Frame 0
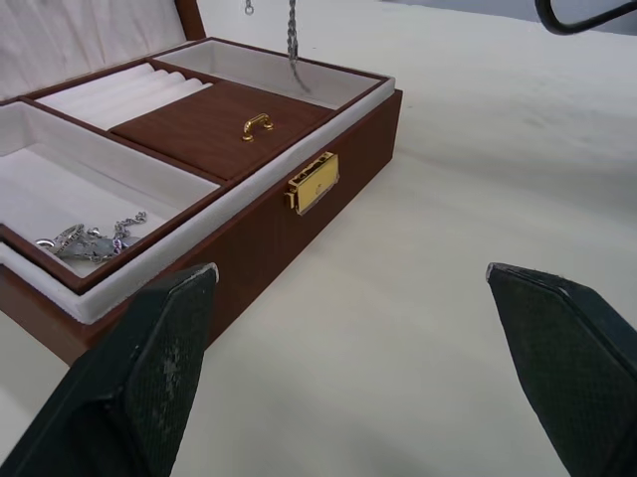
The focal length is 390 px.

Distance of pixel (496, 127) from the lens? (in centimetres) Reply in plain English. Its depth is about 31.9 cm.
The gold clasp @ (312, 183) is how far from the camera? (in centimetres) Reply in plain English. Around 17.4 cm.
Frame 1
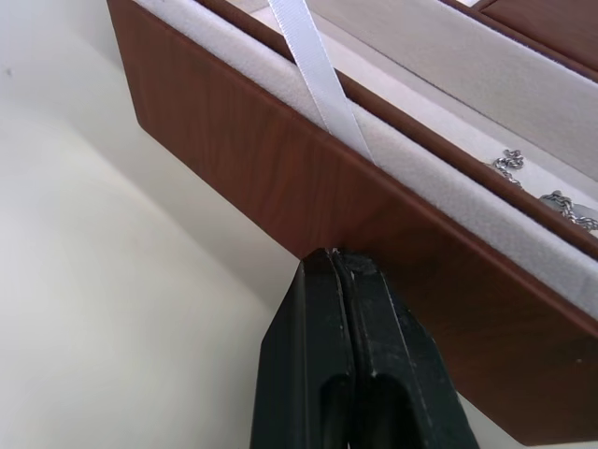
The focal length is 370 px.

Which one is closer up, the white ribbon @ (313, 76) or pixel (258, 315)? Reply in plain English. It looks like the white ribbon @ (313, 76) is nearer.
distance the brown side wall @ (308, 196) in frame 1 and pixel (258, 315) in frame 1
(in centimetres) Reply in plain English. That's roughly 4.0 cm.
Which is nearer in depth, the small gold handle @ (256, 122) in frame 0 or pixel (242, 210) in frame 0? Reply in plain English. Pixel (242, 210) in frame 0 is the nearer one.
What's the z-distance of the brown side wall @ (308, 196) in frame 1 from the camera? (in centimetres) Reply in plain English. Depth: 9.2 cm.
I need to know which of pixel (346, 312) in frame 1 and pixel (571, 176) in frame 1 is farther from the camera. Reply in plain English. It's pixel (571, 176) in frame 1.
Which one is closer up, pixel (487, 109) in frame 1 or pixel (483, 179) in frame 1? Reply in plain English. That would be pixel (483, 179) in frame 1.
